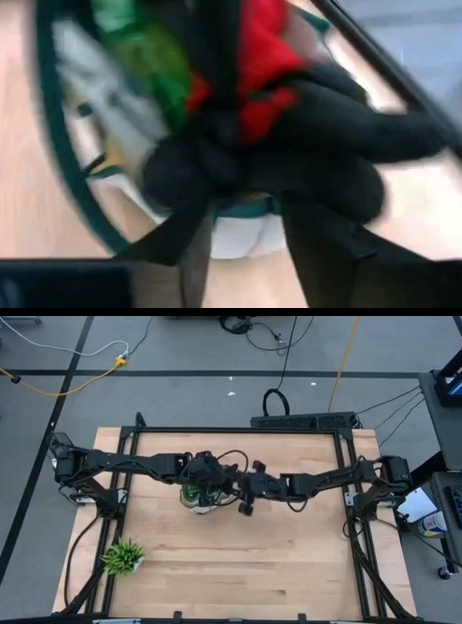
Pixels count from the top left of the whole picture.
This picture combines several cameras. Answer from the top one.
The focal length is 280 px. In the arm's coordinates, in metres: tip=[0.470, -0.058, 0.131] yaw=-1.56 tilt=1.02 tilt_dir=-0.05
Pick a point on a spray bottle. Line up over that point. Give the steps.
Spray bottle: at (143, 47)
Where the gripper would land: (216, 281)
Gap right in the image ≈ -0.049 m
Gap up in the image ≈ 0.071 m
Image right, in the arm's axes = (cos(yaw), sin(yaw)) = (cos(-1.56), sin(-1.56)) = (0.011, -1.000)
Image up, in the arm's axes = (-sin(yaw), cos(yaw)) = (1.000, 0.011)
Move = gap right · image right + gap up · image up = -0.049 · (0.011, -1.000) + 0.071 · (1.000, 0.011) = (0.070, 0.050) m
Target = tip + move = (0.470, -0.058) + (0.070, 0.050) = (0.540, -0.008) m
Distance to move = √(0.070² + 0.050²) = 0.086 m
Lined up before the move (within 0.02 m)? 0.086 ≥ 0.02, so no
